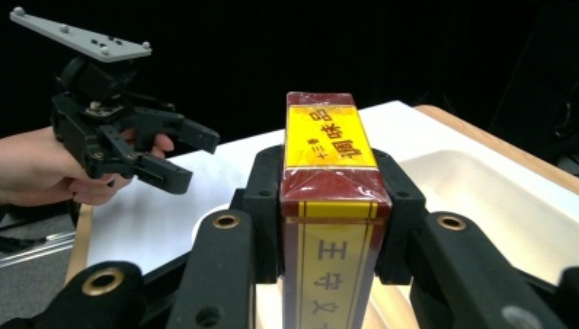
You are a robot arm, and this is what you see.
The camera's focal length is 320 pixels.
> The surface at x=63, y=86 and the box at x=328, y=133: distance, in m?
0.252 m
> Distance between the surface at x=358, y=198 and the surface at x=402, y=106 please
[m]
0.517 m
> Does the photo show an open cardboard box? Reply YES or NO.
NO
